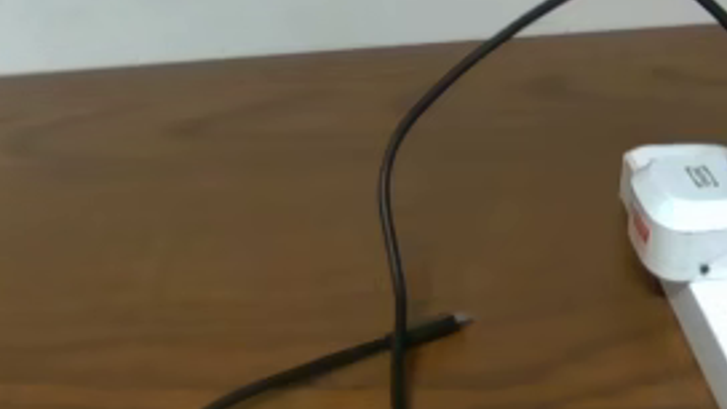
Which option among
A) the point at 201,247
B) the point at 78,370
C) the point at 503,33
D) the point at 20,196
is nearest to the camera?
the point at 78,370

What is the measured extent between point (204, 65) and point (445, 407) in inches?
14.29

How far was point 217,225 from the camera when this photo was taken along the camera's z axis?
1.443ft

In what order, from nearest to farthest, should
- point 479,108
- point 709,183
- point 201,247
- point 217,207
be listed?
point 709,183
point 201,247
point 217,207
point 479,108

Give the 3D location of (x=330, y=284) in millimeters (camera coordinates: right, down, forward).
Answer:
(-15, 36, 391)

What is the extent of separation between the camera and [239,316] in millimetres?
379

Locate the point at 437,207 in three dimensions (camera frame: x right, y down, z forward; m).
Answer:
(0.037, 0.001, 0.435)

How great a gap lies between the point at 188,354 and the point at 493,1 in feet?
1.130

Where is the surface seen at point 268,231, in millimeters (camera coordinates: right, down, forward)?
(-47, 13, 433)

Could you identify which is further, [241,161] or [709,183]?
[241,161]

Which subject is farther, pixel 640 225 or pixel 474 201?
pixel 474 201

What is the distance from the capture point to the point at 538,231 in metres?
0.411

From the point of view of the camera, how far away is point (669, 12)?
0.593 m

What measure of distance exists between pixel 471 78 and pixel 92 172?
0.240 metres

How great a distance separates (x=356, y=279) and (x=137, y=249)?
0.374 ft

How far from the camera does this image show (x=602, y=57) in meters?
0.561

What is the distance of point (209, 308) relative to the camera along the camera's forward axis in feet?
1.270

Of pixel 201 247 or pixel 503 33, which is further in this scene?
pixel 503 33

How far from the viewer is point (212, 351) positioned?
0.363m

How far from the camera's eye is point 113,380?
354mm

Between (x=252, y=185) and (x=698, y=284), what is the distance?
0.238m

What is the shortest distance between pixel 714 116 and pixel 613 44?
114mm

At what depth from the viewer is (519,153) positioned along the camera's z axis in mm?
470
